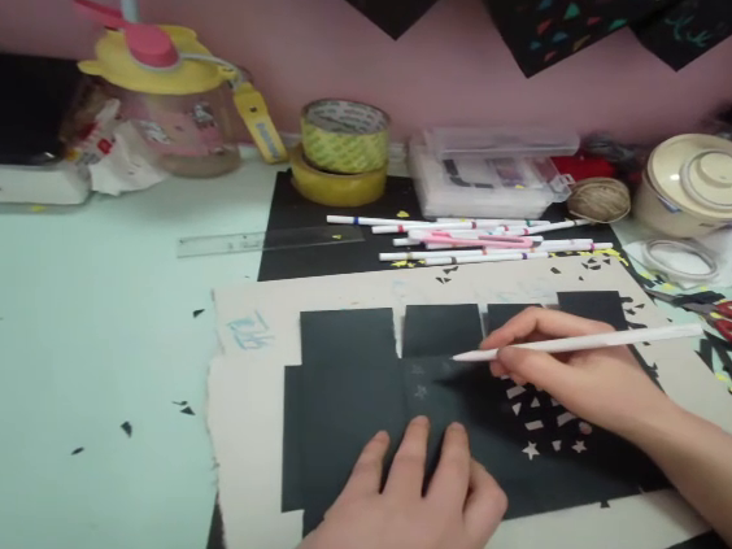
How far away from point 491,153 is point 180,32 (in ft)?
0.940

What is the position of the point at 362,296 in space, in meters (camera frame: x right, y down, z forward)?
(-0.001, 0.025, 0.355)

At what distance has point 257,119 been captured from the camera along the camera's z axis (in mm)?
446

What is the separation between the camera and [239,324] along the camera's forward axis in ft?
1.089

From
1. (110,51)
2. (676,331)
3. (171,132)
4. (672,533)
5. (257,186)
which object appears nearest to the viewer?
(676,331)

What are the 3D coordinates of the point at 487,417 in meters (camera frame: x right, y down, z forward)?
(0.086, 0.135, 0.279)

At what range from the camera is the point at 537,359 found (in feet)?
0.701

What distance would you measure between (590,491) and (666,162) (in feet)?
1.381

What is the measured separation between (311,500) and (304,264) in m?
0.237

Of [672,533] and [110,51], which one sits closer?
[672,533]

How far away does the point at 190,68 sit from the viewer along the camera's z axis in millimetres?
364

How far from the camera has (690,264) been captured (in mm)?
406

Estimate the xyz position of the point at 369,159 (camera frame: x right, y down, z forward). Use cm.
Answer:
(0.6, -14.3, 40.8)

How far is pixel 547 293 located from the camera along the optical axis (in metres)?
0.365

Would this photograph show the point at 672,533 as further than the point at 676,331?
Yes

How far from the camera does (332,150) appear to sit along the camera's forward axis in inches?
15.58

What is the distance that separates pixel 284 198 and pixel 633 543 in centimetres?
46.3

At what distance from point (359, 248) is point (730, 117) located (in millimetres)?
466

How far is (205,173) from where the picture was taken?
18.50 inches

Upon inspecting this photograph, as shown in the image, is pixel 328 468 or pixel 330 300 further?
pixel 330 300

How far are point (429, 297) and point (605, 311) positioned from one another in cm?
16.0

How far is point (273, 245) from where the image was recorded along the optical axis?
0.399 m

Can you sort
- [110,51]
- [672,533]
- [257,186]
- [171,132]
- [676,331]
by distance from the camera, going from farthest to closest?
[257,186], [171,132], [110,51], [672,533], [676,331]
